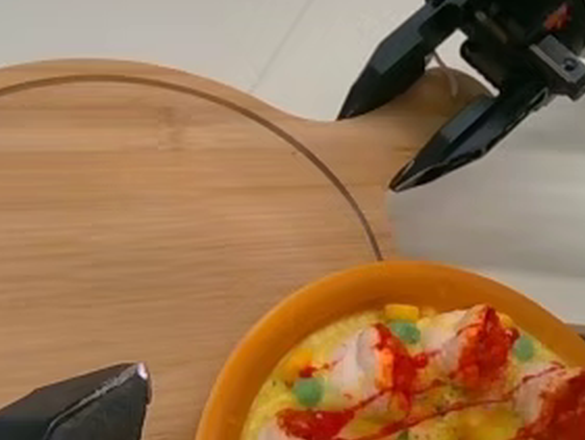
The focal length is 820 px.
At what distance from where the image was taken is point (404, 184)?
0.350 meters

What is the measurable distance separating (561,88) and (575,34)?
0.072 ft

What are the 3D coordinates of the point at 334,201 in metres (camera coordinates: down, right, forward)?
(-0.007, 0.017, 0.331)

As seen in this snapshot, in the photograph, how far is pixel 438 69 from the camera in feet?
1.213

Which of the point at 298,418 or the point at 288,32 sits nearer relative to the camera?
the point at 298,418

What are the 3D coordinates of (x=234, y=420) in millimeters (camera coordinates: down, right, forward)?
(62, -18, 249)

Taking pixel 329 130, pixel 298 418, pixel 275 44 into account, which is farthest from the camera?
pixel 275 44

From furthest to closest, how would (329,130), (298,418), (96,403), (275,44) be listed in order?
(275,44)
(329,130)
(298,418)
(96,403)

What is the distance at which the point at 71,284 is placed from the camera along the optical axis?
286 mm

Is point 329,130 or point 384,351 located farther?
point 329,130

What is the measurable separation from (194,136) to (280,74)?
0.220m

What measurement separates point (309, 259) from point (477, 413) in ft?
0.295

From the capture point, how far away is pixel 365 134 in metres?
0.352

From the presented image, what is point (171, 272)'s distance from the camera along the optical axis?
30.1cm

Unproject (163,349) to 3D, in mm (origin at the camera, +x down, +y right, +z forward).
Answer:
(45, -44, 285)

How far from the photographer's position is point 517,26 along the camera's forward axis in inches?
12.92

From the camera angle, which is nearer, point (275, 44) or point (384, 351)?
point (384, 351)

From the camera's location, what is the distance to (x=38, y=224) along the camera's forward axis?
29.6 centimetres

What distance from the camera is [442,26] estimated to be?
0.350 meters

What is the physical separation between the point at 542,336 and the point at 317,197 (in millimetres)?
104

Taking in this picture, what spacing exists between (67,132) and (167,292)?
0.075 metres

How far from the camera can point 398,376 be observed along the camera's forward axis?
0.857ft

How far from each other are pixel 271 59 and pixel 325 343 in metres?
0.323
